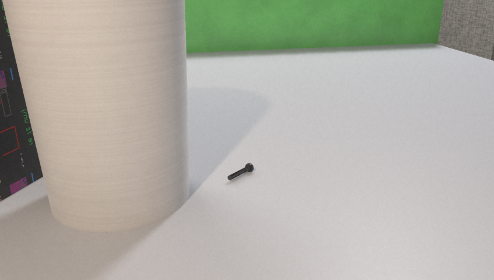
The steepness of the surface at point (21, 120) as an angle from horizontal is 90°.
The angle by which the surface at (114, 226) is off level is 88°.
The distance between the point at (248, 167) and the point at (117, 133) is 13.5 cm.
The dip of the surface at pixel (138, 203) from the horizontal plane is 88°.
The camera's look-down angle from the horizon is 21°.
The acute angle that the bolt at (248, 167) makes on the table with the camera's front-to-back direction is 40°.
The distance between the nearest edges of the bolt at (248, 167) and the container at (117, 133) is 3.1 cm.
